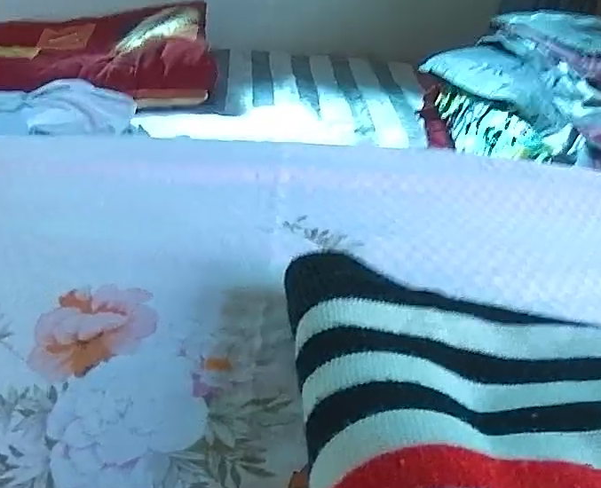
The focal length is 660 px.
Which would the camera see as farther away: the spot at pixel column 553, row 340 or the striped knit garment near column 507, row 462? spot at pixel column 553, row 340
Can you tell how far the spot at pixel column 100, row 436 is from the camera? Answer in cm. 23.9
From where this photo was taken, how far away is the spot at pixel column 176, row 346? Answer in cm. 28.5
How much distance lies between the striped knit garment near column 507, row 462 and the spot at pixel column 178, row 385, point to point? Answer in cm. 14.1
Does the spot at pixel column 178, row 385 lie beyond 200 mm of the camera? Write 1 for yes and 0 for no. 1
